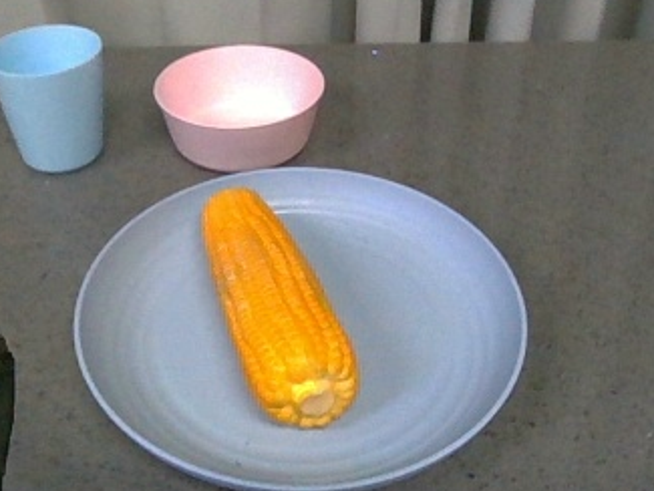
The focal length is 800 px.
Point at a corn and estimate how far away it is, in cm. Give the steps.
Location: (276, 304)
Edge pixels: (228, 324), (323, 291)
Span in pixels = sqrt((323 - 228)**2 + (324 - 291)**2) = 101 px
True span ~ 4.8 cm
Distance = focal length * true span / span in pixels = 800 * 4.8 / 101 = 38.0 cm
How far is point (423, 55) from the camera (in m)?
0.709
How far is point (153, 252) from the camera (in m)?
0.454
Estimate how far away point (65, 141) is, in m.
0.539
